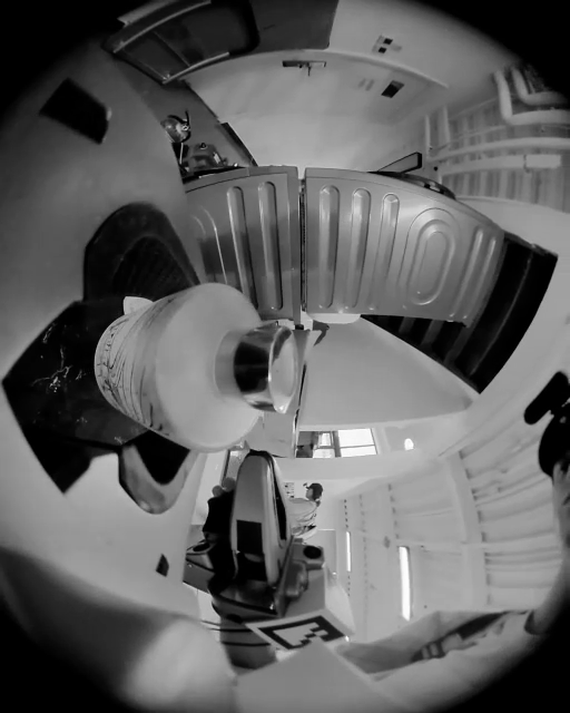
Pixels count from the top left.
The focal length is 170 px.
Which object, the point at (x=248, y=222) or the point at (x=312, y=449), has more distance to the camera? The point at (x=312, y=449)
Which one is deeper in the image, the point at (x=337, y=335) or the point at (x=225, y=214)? The point at (x=337, y=335)
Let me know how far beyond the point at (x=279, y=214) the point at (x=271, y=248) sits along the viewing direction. Roughly 7.0 centimeters
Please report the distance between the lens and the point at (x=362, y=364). Roughly 144.9 centimeters
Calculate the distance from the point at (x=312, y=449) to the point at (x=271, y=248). Roughly 178.7 centimeters
